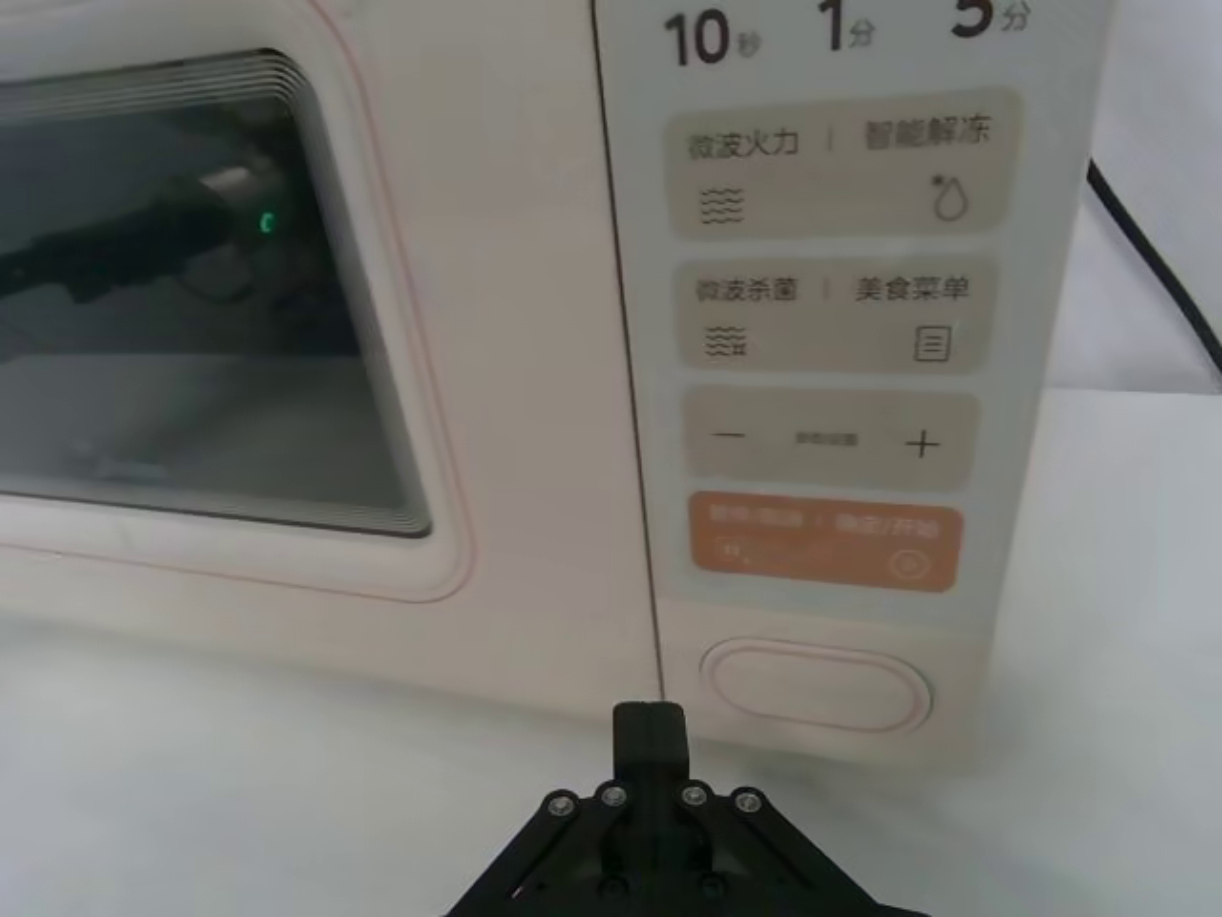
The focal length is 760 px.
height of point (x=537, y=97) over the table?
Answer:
184 millimetres
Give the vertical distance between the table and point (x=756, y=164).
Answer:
170 millimetres
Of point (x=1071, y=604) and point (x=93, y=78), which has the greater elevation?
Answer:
Point (x=93, y=78)
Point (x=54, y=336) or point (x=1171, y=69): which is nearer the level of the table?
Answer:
Point (x=54, y=336)
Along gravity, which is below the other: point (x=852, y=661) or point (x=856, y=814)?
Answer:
Point (x=856, y=814)
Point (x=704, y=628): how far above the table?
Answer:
60 millimetres
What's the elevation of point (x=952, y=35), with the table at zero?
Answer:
187 millimetres
